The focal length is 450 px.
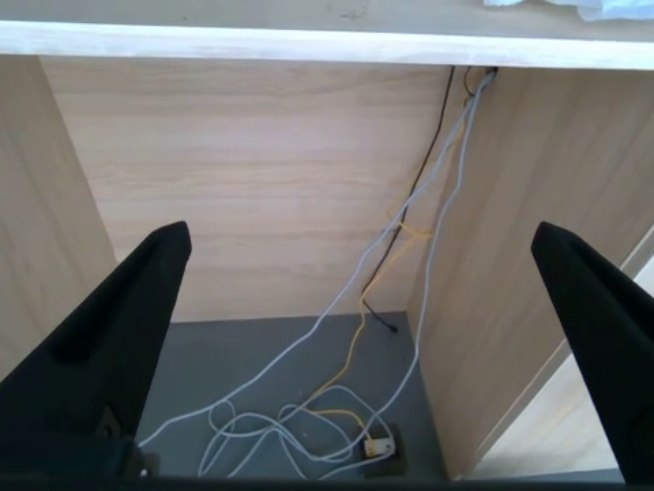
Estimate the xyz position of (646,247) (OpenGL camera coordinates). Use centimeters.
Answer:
(32.8, -0.2, -46.8)

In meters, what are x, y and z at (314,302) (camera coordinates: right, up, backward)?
(-0.033, -0.152, -1.198)

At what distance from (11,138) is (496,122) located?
731 millimetres

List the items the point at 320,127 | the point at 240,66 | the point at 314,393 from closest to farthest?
the point at 240,66 < the point at 320,127 < the point at 314,393

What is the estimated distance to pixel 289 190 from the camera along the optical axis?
3.095 feet

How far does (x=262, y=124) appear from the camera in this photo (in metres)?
0.837

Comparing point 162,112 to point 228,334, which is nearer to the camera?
point 162,112

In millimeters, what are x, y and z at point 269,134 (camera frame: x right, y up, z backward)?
(-106, 202, -852)

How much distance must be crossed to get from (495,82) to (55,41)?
674 mm

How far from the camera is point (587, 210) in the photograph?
553 mm

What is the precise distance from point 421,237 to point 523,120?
0.422 m

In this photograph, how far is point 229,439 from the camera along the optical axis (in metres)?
1.021

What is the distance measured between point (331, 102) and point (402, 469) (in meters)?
0.786

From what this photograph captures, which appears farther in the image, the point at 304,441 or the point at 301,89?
the point at 304,441

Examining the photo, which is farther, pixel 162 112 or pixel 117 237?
pixel 117 237

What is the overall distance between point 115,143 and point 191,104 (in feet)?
0.539

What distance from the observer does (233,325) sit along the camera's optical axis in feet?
3.940

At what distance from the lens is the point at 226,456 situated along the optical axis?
39.35 inches

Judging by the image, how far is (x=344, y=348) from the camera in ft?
3.842

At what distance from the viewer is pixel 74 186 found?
82.7cm

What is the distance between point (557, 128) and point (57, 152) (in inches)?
30.45

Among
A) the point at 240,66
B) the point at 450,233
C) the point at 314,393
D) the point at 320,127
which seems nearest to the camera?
the point at 240,66

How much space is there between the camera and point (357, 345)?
117.6cm
